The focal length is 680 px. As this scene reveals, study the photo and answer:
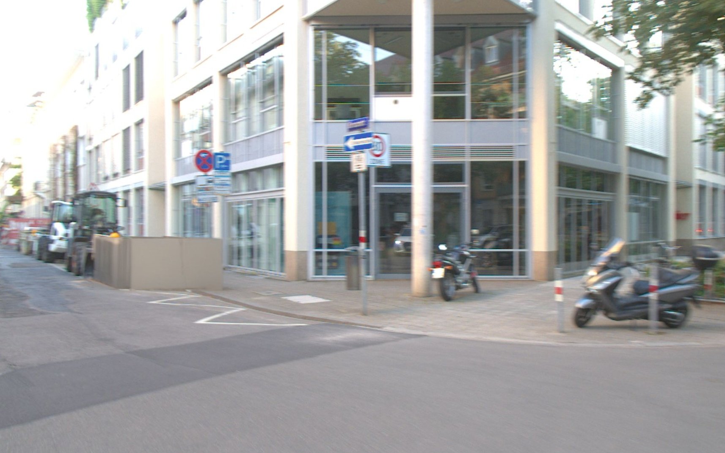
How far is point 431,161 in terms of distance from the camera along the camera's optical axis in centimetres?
1776

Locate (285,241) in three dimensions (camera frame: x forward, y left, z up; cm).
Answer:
(1842, 206, -38)

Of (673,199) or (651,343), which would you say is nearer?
(651,343)

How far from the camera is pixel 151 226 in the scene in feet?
108

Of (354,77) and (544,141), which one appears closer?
(544,141)

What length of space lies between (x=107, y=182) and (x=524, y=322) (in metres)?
36.7

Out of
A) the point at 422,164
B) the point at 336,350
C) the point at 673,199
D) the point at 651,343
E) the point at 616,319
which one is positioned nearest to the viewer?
the point at 336,350

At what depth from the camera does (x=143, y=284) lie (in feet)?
54.2

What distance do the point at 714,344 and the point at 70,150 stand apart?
191 feet

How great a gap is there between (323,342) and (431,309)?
3.94 m

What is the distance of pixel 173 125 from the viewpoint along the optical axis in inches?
1141

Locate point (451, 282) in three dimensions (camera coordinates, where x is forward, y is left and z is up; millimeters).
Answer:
(13948, -1824, -1098)

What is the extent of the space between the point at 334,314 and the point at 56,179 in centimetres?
6022

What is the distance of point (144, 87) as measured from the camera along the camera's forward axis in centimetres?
3301

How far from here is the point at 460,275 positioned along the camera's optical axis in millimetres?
13937

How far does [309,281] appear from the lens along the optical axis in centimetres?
1806

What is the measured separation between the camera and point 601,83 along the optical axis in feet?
74.7

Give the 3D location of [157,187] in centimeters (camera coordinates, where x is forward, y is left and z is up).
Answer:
(3204, 952, 172)

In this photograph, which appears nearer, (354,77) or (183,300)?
(183,300)

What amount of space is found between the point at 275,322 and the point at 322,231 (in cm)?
684

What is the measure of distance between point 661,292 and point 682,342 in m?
1.02

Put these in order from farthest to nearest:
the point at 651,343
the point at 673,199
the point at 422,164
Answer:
the point at 673,199 > the point at 422,164 > the point at 651,343

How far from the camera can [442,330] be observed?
10774mm
